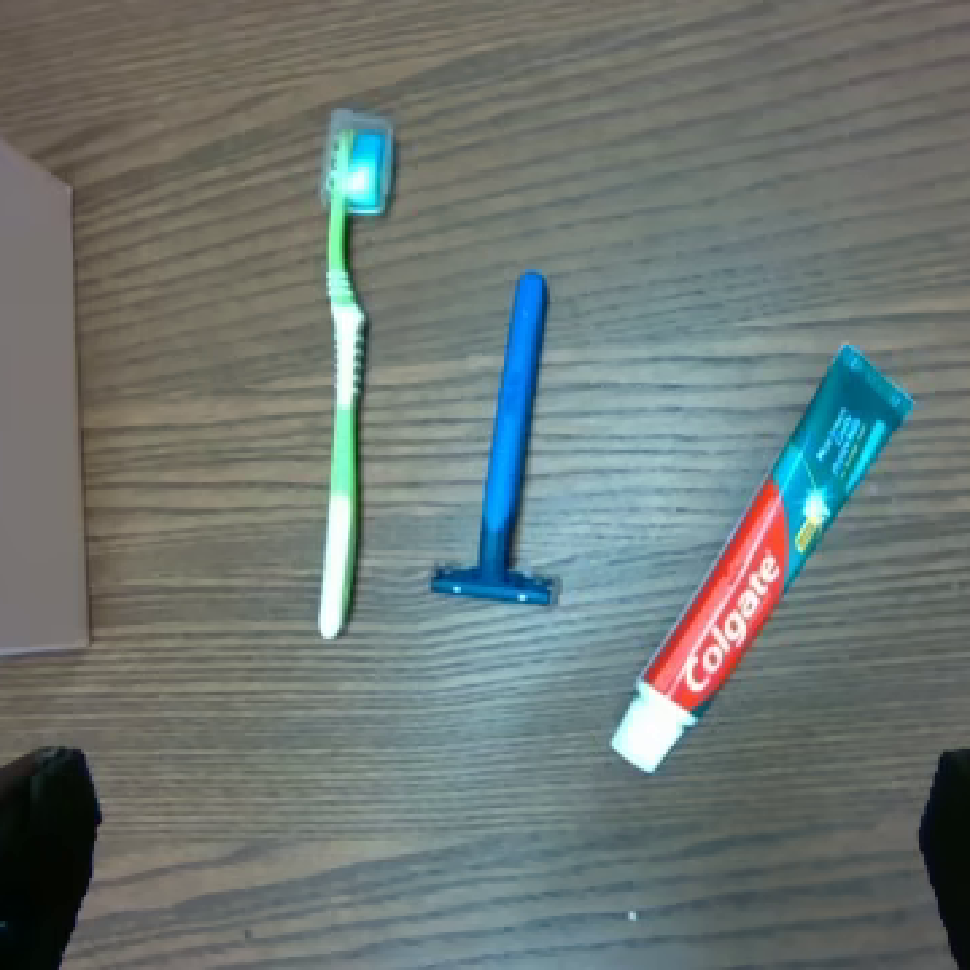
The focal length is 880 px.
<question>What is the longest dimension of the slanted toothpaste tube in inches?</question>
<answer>5.7 inches</answer>
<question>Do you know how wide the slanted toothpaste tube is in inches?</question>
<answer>0.9 inches</answer>
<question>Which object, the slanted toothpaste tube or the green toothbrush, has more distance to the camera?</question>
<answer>the green toothbrush</answer>
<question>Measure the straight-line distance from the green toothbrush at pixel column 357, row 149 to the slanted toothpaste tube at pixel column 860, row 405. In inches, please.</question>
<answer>7.8 inches</answer>
